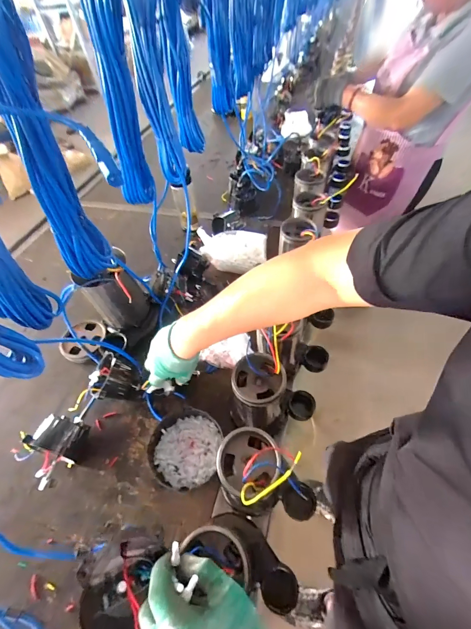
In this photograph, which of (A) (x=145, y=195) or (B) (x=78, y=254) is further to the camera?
(A) (x=145, y=195)

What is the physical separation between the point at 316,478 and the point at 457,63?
144.2cm

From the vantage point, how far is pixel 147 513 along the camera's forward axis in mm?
526

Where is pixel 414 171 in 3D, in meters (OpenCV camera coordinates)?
(0.628, -0.499, 1.003)

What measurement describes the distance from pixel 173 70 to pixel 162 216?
524 millimetres

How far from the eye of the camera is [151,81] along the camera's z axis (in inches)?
20.70

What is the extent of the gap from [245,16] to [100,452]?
1.17 metres

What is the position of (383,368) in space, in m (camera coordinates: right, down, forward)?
(0.608, 0.220, 1.177)

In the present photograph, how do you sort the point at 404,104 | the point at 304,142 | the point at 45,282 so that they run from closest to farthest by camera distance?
the point at 404,104 → the point at 45,282 → the point at 304,142

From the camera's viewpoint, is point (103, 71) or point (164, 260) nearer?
point (103, 71)

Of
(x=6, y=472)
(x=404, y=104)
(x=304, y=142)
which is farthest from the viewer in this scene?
(x=304, y=142)

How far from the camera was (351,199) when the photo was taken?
1119 millimetres

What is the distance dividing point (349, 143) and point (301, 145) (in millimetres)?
303

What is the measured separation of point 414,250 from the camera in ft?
0.84

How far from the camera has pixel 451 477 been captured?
233 mm

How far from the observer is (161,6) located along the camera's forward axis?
19.80 inches

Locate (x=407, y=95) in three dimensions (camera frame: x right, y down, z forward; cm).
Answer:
(49.1, -62.3, 81.6)

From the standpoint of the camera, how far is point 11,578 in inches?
18.95

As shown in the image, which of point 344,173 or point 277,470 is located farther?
point 344,173

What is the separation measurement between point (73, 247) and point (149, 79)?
0.35m

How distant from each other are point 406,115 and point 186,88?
2.174 ft

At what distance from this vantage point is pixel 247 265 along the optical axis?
817 mm

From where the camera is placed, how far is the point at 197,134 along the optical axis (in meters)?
0.68
